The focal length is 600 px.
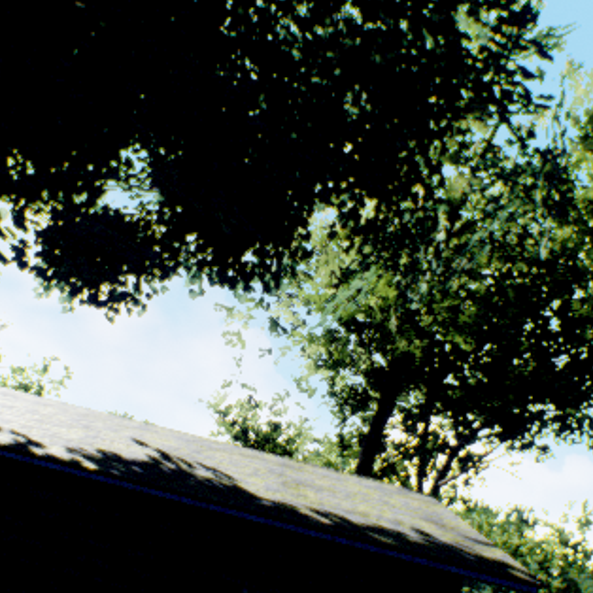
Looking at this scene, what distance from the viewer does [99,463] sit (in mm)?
8049

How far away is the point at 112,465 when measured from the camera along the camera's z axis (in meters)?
8.15

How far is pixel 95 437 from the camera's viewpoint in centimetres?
1032

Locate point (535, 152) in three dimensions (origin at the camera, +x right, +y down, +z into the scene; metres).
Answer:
(5.01, -2.95, 13.54)

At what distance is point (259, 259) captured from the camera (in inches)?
561

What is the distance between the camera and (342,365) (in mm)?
20331

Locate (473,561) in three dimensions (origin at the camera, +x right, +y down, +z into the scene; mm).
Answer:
(2292, 3494, 7697)

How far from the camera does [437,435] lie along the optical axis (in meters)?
21.2

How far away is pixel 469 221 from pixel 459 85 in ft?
42.7

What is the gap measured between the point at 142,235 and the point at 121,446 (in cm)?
480

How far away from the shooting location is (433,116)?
13.5 m

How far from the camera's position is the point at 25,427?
9.50 meters

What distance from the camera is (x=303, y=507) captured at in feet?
28.1

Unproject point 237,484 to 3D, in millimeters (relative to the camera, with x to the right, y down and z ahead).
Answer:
(-936, 2959, 9093)
